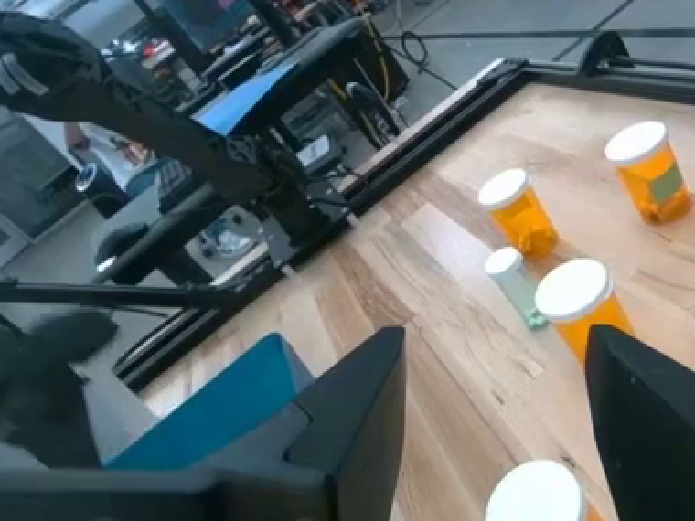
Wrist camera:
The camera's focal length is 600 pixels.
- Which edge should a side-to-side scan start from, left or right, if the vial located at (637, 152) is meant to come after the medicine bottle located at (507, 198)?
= left
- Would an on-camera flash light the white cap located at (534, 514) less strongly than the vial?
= no
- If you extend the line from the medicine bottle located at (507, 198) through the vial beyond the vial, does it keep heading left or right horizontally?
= right
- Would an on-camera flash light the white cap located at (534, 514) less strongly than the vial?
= no
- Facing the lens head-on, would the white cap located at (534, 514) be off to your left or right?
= left
